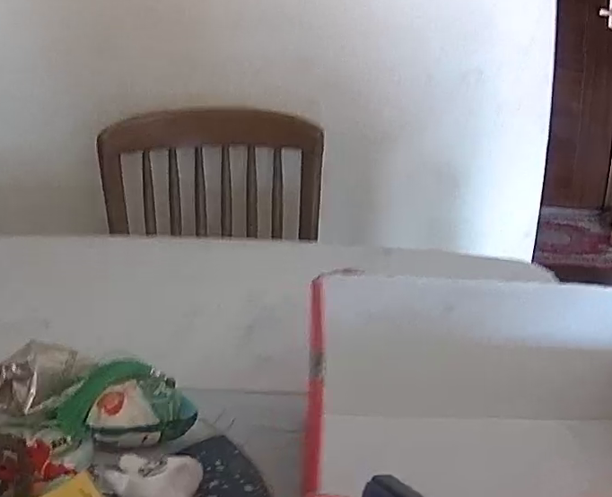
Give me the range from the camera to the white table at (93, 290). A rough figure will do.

I'd say 65 cm.

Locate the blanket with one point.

I can't spot any blanket.

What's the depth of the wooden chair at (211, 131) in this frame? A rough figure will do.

Looks like 132 cm.

